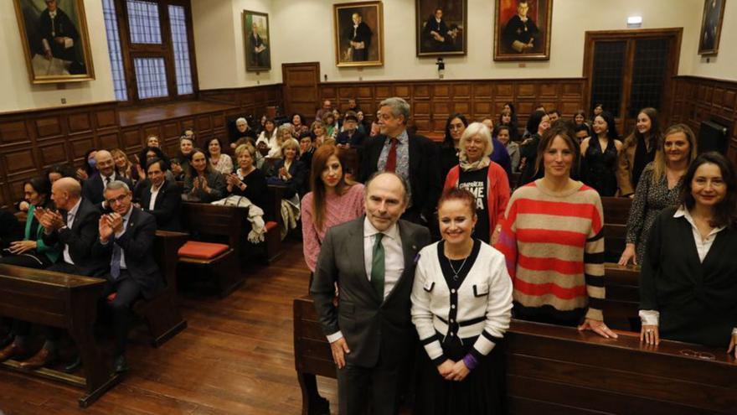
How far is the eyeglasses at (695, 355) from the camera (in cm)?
205.5
